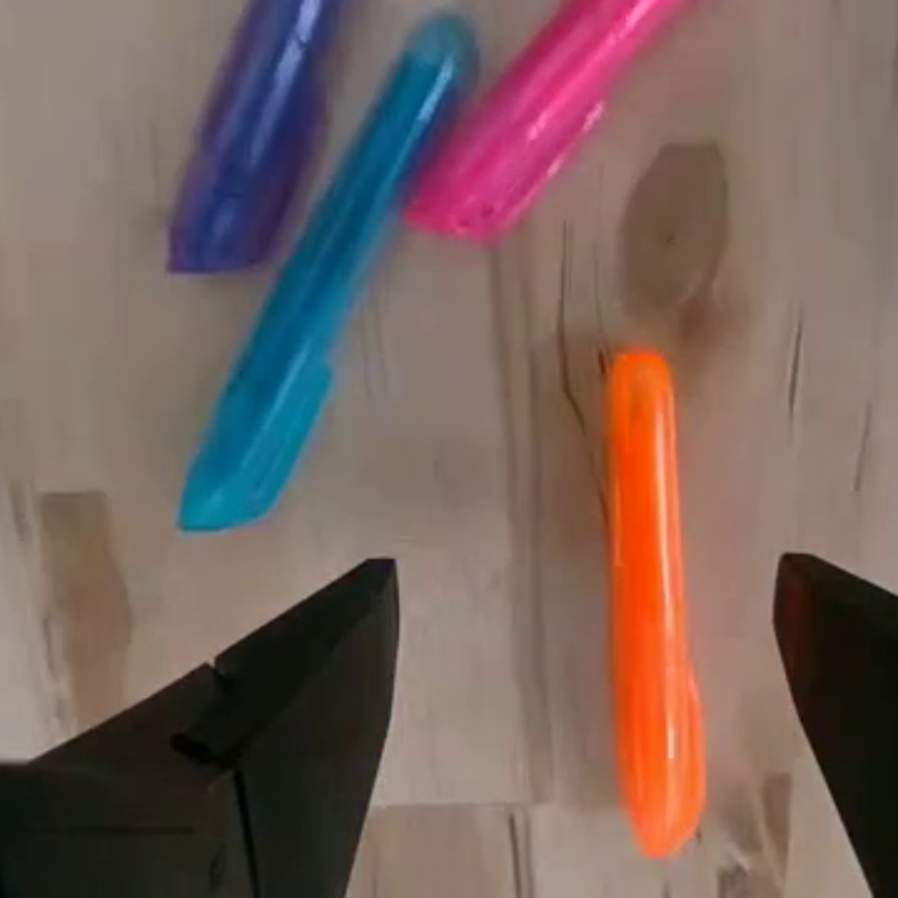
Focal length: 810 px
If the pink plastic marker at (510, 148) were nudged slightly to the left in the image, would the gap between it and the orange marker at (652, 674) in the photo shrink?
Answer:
No.
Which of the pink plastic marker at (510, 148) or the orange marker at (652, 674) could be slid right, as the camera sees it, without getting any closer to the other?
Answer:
The orange marker.
